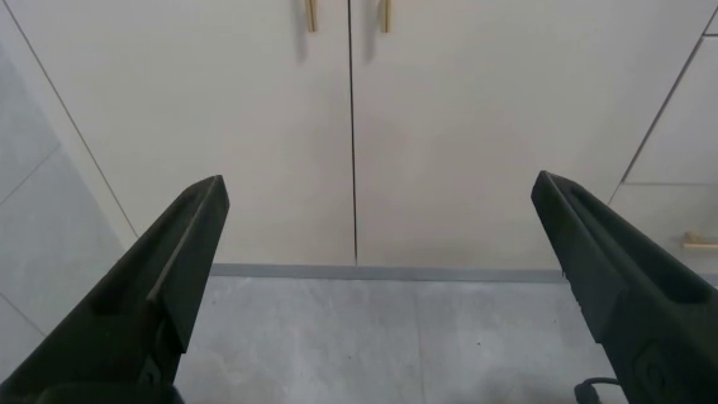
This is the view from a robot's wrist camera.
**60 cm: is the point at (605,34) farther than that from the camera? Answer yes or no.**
no

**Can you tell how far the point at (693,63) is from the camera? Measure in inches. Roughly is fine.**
18 in

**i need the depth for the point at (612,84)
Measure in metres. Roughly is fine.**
0.49 m

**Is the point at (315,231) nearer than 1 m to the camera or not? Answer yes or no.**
yes

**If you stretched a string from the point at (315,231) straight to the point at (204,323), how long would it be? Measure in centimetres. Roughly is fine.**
32 cm

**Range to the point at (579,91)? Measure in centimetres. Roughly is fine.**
50 cm

